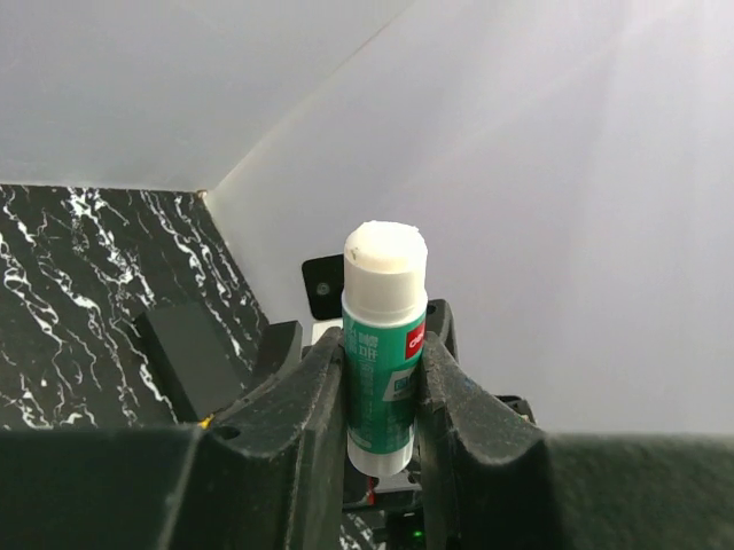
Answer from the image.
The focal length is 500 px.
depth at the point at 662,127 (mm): 645
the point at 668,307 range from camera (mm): 668
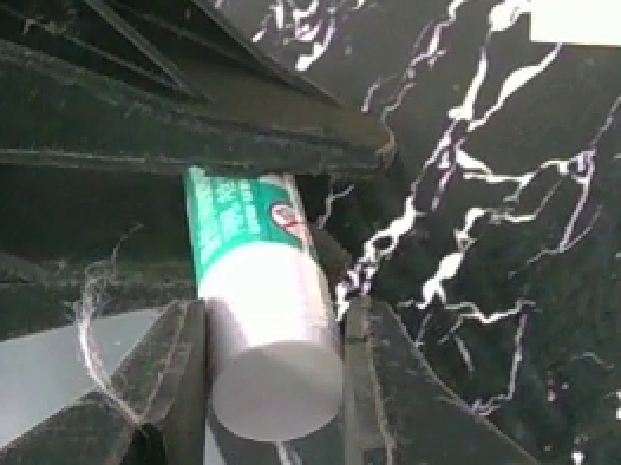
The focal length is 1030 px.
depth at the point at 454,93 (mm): 438
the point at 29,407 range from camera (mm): 818
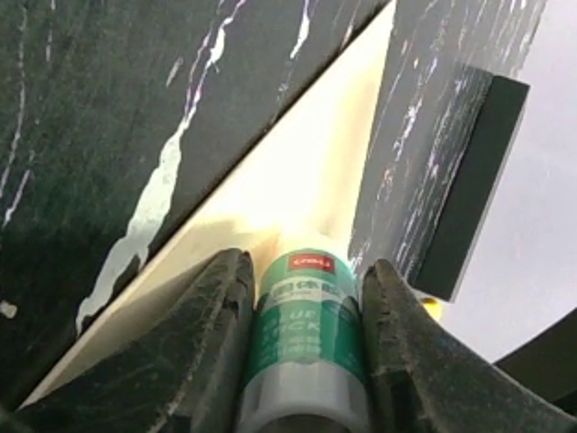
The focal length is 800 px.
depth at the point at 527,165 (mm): 841
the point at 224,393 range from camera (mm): 104
